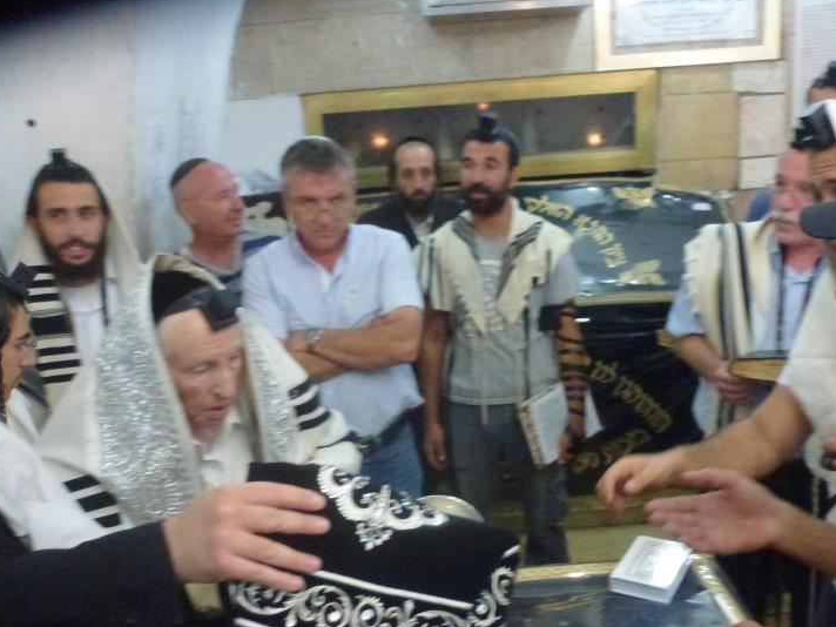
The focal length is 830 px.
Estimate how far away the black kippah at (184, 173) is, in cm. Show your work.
Edges: (170, 188), (207, 158)
Actual span ≈ 13.8 cm
Apparent span = sqrt((207 - 170)^2 + (188 - 158)^2) = 48 px
Distance = focal length * actual span / apparent span = 830 * 13.8 / 48 = 238.6 cm
